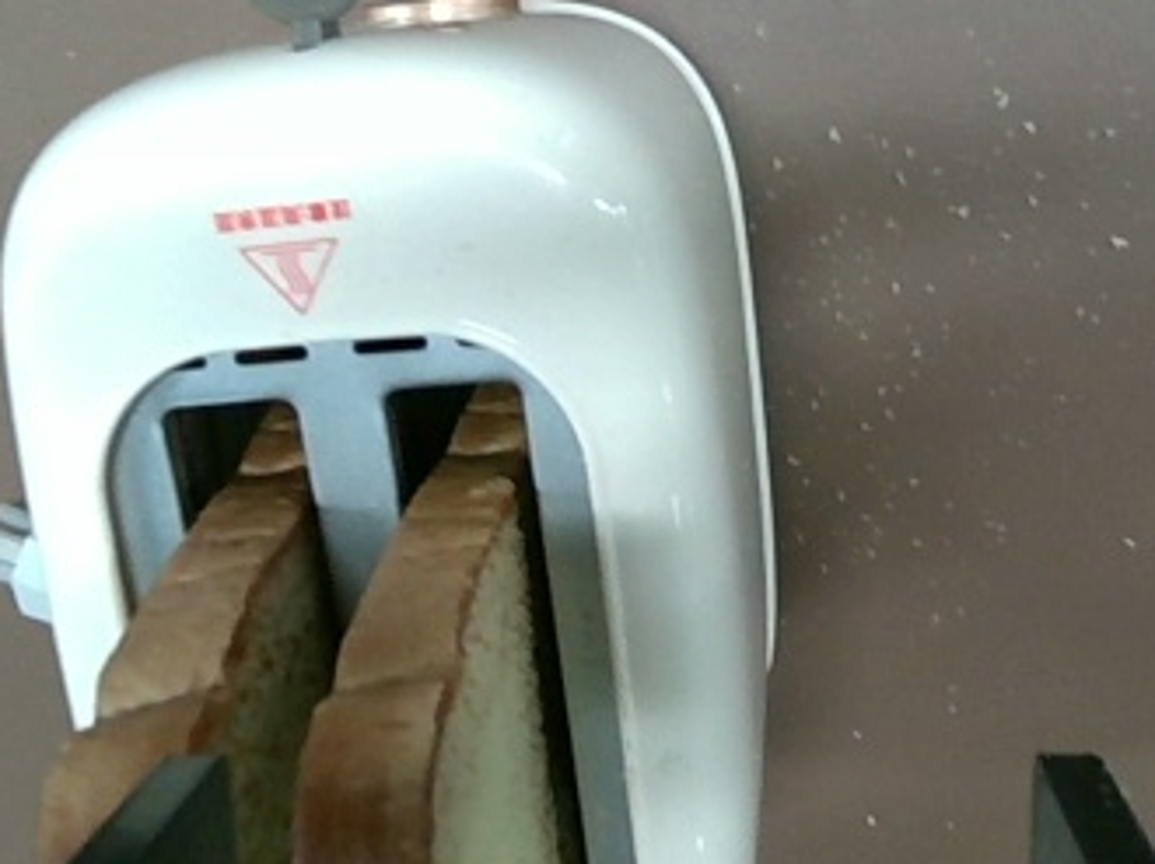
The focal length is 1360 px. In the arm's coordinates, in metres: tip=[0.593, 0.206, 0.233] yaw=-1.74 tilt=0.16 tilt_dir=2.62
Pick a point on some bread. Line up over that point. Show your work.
Bread: at (379, 760)
Where the gripper would land: (690, 503)
Error right in the image ≈ -0.039 m
Error up in the image ≈ -0.010 m
Image right, in the arm's axes = (cos(yaw), sin(yaw)) = (cos(-1.74), sin(-1.74)) = (-0.168, -0.986)
Image up, in the arm's axes = (-sin(yaw), cos(yaw)) = (0.986, -0.168)
Move = error right × image right + error up × image up = -0.039 × (-0.168, -0.986) + (-0.010) × (0.986, -0.168) = (-0.003, 0.040) m
Target = tip + move = (0.593, 0.206) + (-0.003, 0.040) = (0.590, 0.246) m
Length of the move = √((-0.003)² + 0.040²) = 0.040 m
Lined up to begin with (within 0.02 m)? 0.040 ≥ 0.02, so no
